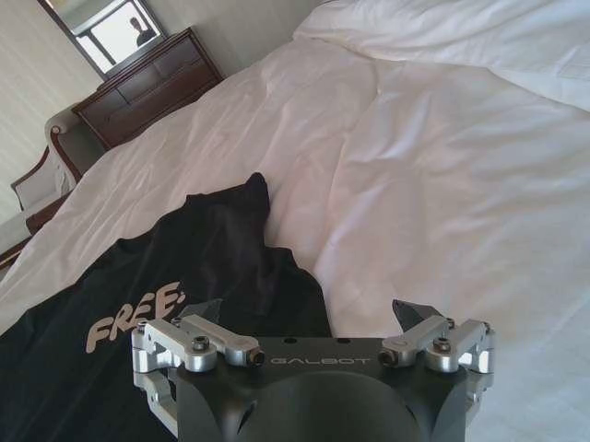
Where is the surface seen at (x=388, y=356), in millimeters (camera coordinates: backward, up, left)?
(-122, -45, -33)

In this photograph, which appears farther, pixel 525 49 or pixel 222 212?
pixel 222 212

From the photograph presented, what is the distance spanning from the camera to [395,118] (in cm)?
49.6

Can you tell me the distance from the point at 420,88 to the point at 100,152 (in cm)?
339.4

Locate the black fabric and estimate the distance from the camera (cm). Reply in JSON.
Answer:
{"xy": [183, 275], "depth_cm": 49.9}

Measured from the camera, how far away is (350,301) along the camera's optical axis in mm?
325

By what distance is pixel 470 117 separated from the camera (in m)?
0.42

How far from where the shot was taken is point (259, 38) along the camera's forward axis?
3.31 metres

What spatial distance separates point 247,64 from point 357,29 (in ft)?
8.64

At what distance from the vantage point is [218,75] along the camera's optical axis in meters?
2.94

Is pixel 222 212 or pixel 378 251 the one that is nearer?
pixel 378 251

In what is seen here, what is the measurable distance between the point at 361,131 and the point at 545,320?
1.133 ft

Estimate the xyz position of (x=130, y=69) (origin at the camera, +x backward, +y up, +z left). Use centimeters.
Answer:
(-281.7, 122.1, 126.4)

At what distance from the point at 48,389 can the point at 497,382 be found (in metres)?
0.50

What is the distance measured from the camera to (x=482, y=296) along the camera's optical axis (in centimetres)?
26.0

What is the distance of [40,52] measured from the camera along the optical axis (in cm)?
305.7

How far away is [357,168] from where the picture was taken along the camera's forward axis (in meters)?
0.45

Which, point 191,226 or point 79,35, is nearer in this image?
point 191,226
